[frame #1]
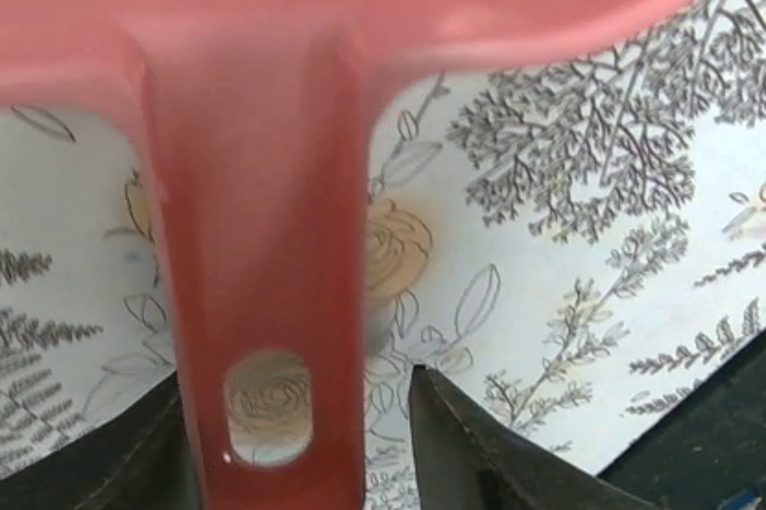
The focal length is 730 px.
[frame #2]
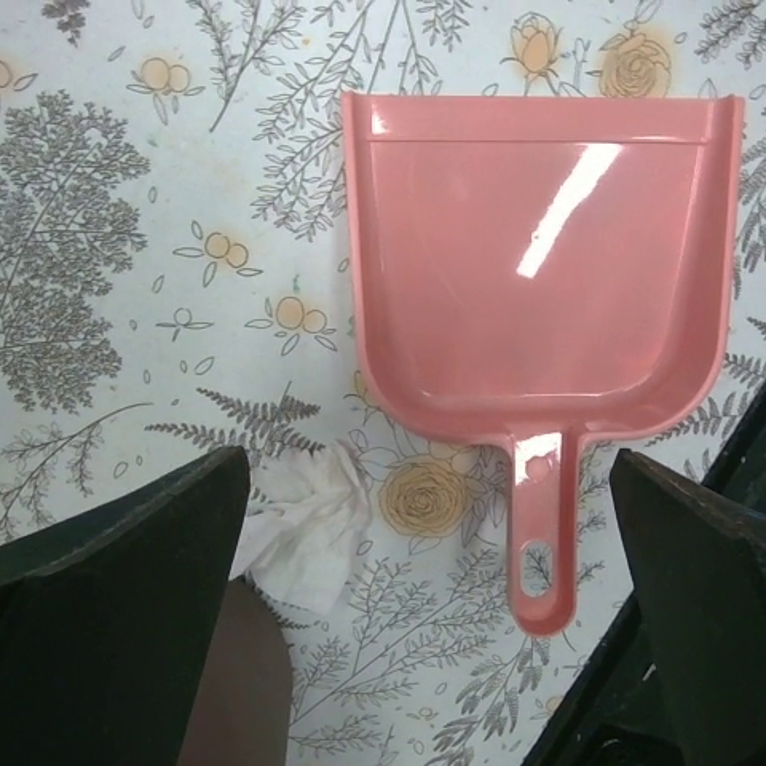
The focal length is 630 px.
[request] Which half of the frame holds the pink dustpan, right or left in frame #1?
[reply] Left.
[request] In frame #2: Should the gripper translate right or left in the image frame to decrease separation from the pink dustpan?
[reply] Right.
